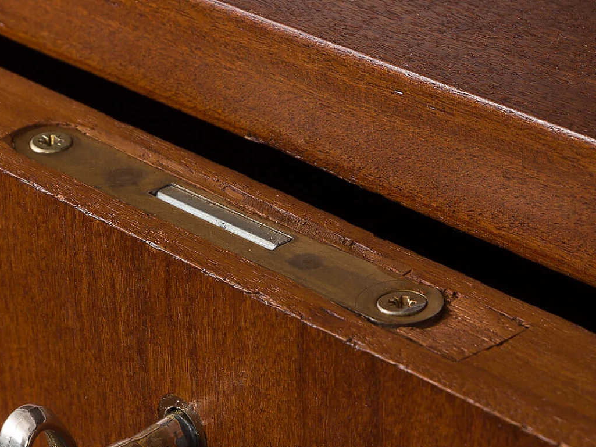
How far would I have to move to get from the brass screw at pixel (402,303) to the brass strike plate at pixel (233,229) in a straight line in mm? A rough figure will do. Answer: ~28 mm
For this photo, is pixel (314,386) or pixel (92,367) closer to the camera? Answer: Pixel (314,386)
Does the camera see pixel (74,308) at a greater distance than pixel (518,369)? Answer: Yes
